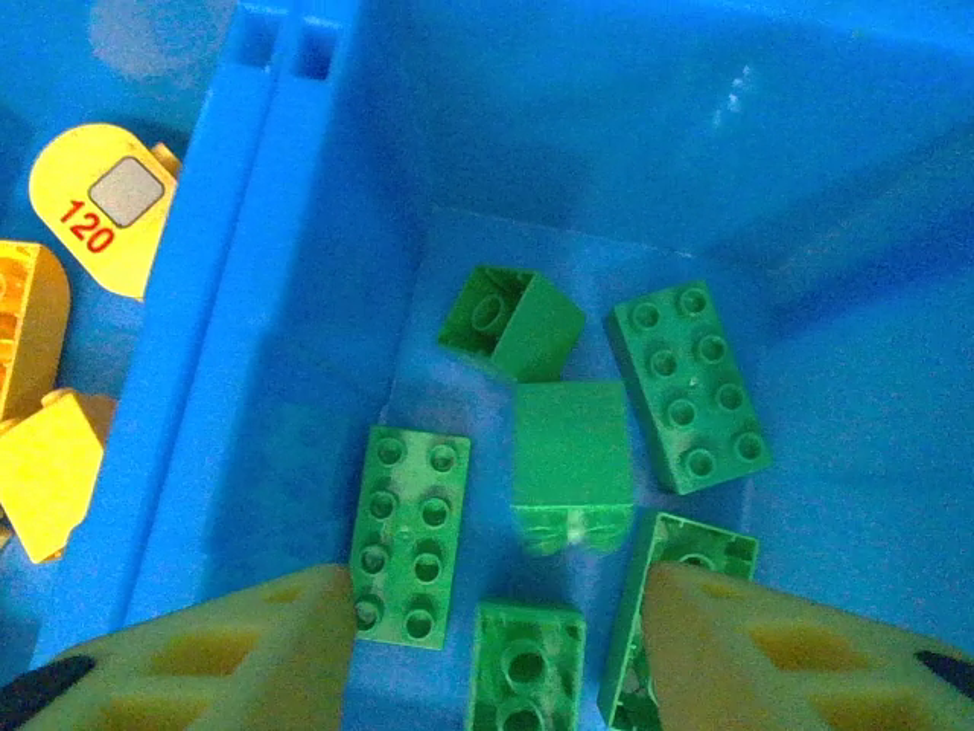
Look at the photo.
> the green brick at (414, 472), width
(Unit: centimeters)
3.1cm
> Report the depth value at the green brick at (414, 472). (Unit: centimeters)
18.4cm
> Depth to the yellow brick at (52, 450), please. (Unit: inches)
6.8in
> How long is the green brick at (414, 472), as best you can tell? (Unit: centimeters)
6.2cm
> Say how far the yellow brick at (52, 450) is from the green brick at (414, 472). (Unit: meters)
0.105m
